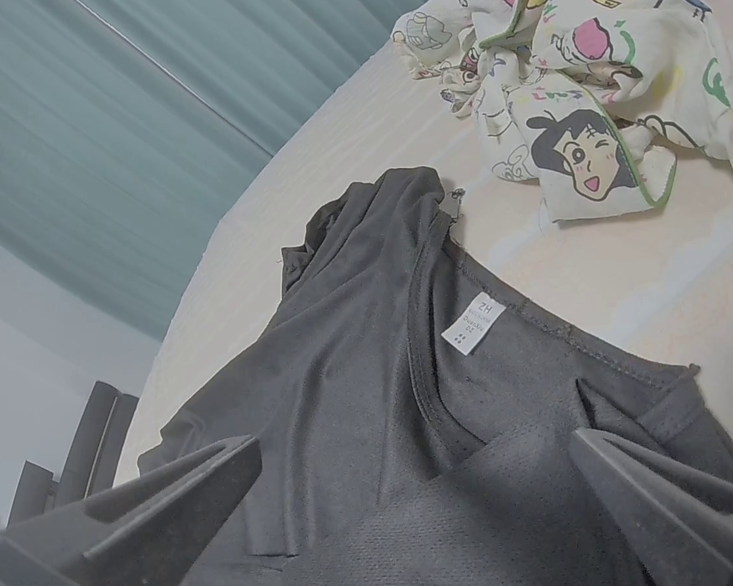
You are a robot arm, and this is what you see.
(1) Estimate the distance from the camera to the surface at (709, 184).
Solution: That's 10.3 centimetres.
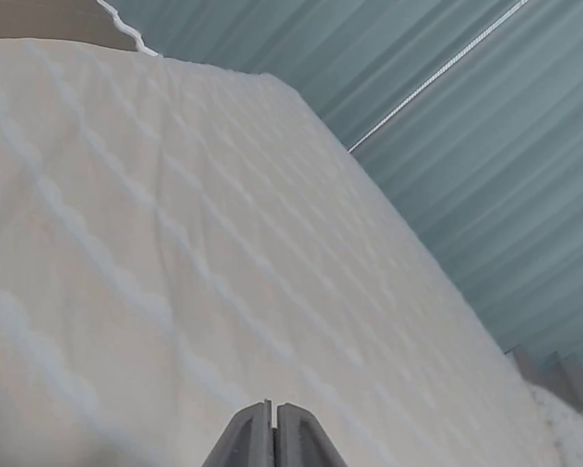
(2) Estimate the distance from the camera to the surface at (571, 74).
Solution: That's 114.3 centimetres.
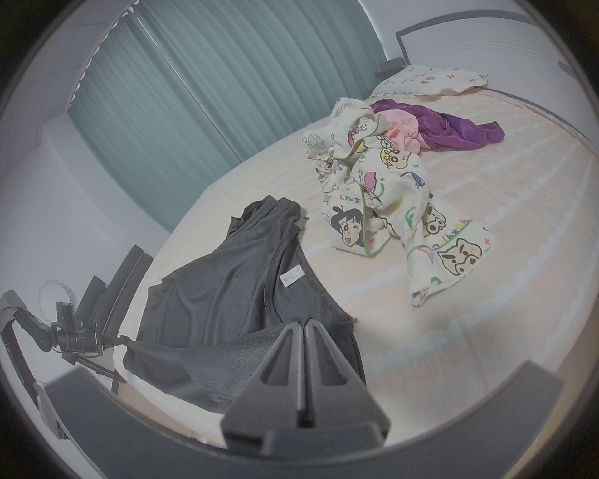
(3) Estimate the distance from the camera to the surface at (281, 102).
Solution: That's 115.3 centimetres.
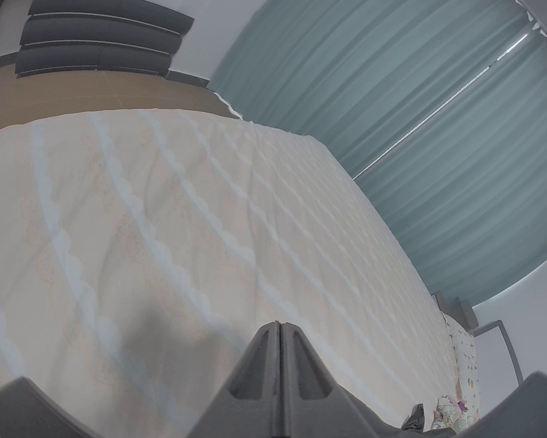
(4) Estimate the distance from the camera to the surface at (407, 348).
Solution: That's 35.1 centimetres.
